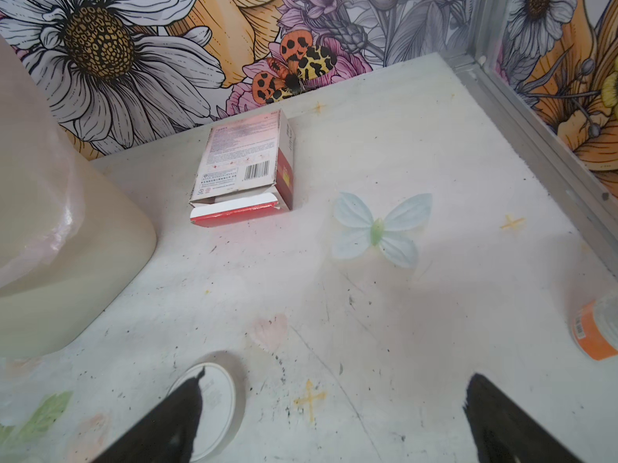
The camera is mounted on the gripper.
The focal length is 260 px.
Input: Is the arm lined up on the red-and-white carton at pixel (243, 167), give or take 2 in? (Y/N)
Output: N
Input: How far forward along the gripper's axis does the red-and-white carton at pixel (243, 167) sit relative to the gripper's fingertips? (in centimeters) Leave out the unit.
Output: 24.4
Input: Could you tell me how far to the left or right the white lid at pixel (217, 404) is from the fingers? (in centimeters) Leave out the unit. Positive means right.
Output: -9.1
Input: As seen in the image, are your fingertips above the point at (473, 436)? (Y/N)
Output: Y
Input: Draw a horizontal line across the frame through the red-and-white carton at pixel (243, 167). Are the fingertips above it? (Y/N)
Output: N
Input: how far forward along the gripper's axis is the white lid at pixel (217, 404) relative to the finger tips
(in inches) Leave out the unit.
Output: 2.7
